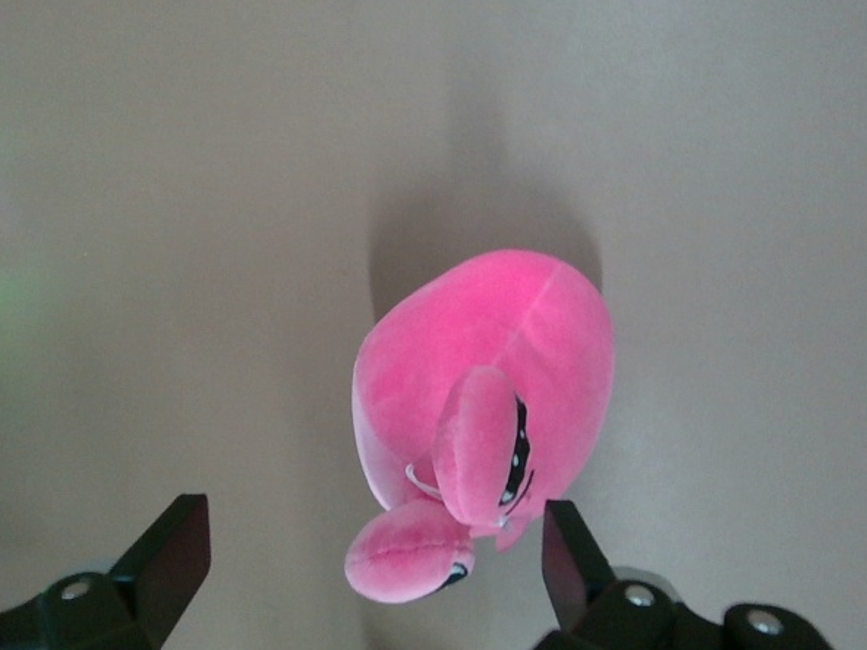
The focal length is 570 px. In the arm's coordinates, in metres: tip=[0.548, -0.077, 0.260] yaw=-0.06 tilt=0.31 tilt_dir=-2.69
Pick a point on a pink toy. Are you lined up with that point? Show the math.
Pink toy: pixel (485, 375)
Going straight down, the gripper lands at: (426, 446)
Error right in the picture ≈ 0.021 m
Error up in the picture ≈ 0.024 m
Picture right, in the arm's axes = (cos(yaw), sin(yaw)) = (cos(-0.06), sin(-0.06)) = (0.998, -0.060)
Picture up, in the arm's axes = (-sin(yaw), cos(yaw)) = (0.060, 0.998)
Move = error right * picture right + error up * picture up = 0.021 * (0.998, -0.060) + 0.024 * (0.060, 0.998) = (0.022, 0.023) m
Goal = tip + move = (0.548, -0.077) + (0.022, 0.023) = (0.570, -0.054) m
Distance to move = sqrt(0.022^2 + 0.023^2) = 0.032 m
Lined up (within 0.02 m)? 0.032 >= 0.02, so no
